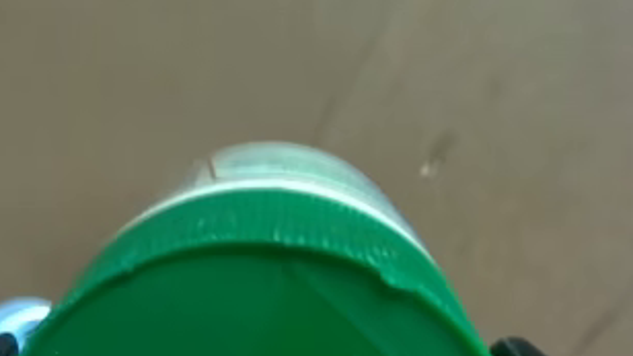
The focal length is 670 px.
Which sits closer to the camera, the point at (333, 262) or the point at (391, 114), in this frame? the point at (333, 262)
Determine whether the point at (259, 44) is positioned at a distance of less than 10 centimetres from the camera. no
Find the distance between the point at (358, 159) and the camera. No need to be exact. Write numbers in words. twenty-eight centimetres
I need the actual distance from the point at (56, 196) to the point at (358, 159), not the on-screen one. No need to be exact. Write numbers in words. fifteen centimetres
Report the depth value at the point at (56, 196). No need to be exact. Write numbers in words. thirty-three centimetres
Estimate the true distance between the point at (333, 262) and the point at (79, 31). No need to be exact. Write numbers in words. twenty-four centimetres
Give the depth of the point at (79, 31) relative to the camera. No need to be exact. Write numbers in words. twenty-eight centimetres
